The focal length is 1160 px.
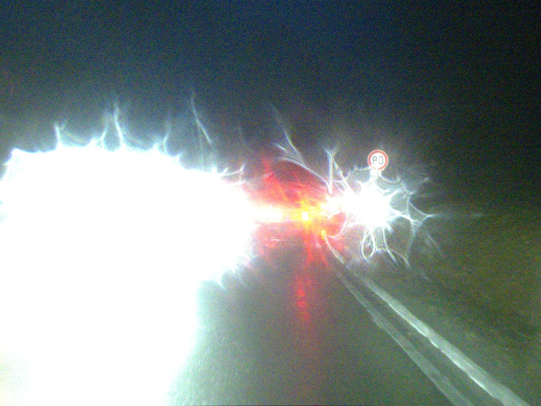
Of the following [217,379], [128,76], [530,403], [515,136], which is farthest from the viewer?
[128,76]

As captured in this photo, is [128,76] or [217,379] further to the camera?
[128,76]

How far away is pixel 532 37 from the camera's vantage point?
29647mm

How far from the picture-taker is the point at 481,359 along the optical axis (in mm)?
9656

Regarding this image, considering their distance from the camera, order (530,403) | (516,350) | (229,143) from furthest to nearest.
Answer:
(229,143)
(516,350)
(530,403)

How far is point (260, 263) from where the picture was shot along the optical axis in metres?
24.5

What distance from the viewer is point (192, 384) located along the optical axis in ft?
28.9

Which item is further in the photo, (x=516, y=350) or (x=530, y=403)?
(x=516, y=350)

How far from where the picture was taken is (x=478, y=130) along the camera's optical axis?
33450 millimetres

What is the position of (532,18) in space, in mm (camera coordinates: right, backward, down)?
(6883, -30403, -4827)

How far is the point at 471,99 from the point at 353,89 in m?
3.34

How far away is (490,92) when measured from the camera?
32504mm

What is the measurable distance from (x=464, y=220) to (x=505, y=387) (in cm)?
1905

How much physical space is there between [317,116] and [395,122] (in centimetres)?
226

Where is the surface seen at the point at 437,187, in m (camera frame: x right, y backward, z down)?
(4.76, -33.02, -0.44)

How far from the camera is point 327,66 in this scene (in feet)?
108

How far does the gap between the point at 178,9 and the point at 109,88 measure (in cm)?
972

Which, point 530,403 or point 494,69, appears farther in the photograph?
point 494,69

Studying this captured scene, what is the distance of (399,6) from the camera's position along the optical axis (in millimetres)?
32706

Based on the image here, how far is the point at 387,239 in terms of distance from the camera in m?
33.2

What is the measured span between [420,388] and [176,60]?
6894cm

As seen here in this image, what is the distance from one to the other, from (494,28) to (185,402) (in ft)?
68.2

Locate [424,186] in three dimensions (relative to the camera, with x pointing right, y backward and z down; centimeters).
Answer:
(439, -3306, -46)
